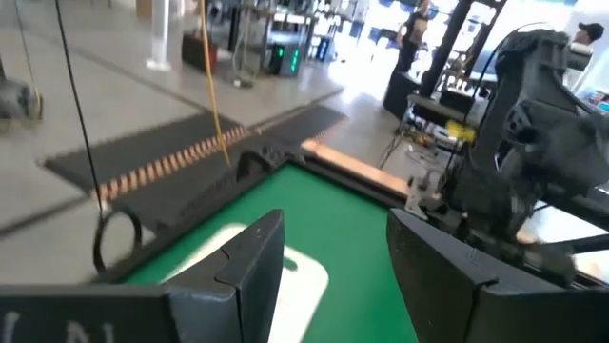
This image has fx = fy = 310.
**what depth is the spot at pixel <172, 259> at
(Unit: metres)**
0.414 metres

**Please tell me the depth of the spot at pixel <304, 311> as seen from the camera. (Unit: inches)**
15.1 inches

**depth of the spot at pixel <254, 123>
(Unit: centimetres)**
302.4 centimetres

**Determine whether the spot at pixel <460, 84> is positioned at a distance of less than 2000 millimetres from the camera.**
yes

